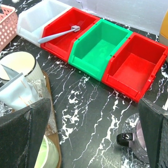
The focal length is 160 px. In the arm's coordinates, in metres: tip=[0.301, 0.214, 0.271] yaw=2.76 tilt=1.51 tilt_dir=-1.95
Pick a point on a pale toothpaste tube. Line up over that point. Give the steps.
Pale toothpaste tube: pixel (17, 92)
Going straight down, the gripper lands at: (99, 157)
Gap right in the image ≈ -0.126 m
Gap up in the image ≈ 0.061 m
Image right, in the arm's axes = (cos(yaw), sin(yaw)) = (cos(2.76), sin(2.76)) = (-0.928, 0.372)
Image up, in the arm's axes = (-sin(yaw), cos(yaw)) = (-0.372, -0.928)
Move = gap right × image right + gap up × image up = -0.126 × (-0.928, 0.372) + 0.061 × (-0.372, -0.928) = (0.094, -0.103) m
Goal = tip + move = (0.301, 0.214) + (0.094, -0.103) = (0.395, 0.111) m
Length of the move = √(0.094² + (-0.103)²) = 0.139 m
Lined up before the move (within 0.02 m)? 0.139 ≥ 0.02, so no
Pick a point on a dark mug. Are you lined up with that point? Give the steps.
Dark mug: pixel (133, 139)
Going straight down, the gripper lands at: (99, 157)
Gap right in the image ≈ 0.067 m
Gap up in the image ≈ 0.015 m
Image right, in the arm's axes = (cos(yaw), sin(yaw)) = (cos(2.76), sin(2.76)) = (-0.928, 0.372)
Image up, in the arm's axes = (-sin(yaw), cos(yaw)) = (-0.372, -0.928)
Move = gap right × image right + gap up × image up = 0.067 × (-0.928, 0.372) + 0.015 × (-0.372, -0.928) = (-0.068, 0.011) m
Goal = tip + move = (0.301, 0.214) + (-0.068, 0.011) = (0.233, 0.225) m
Length of the move = √((-0.068)² + 0.011²) = 0.069 m
Lined up (within 0.02 m)? 0.069 ≥ 0.02, so no
